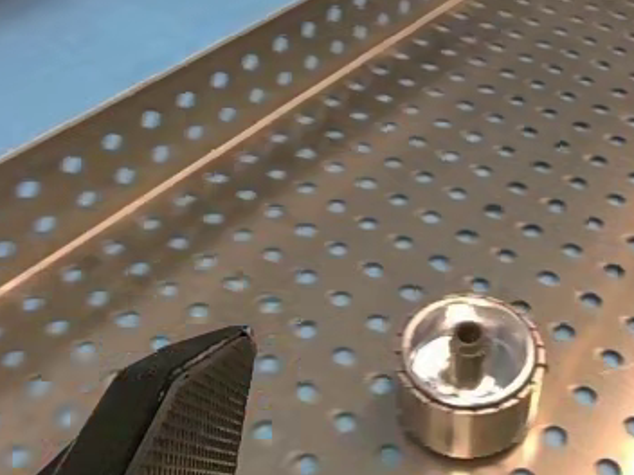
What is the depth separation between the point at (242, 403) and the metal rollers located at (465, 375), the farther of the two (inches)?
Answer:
3.0 inches
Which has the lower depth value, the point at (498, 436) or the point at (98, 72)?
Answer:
the point at (498, 436)
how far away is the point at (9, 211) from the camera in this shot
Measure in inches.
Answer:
9.6 inches
